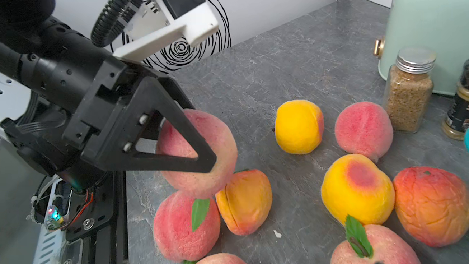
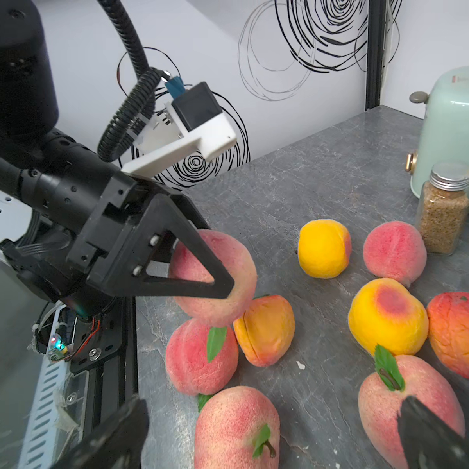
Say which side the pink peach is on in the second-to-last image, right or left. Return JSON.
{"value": "right"}

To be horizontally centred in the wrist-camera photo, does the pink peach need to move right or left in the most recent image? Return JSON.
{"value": "left"}

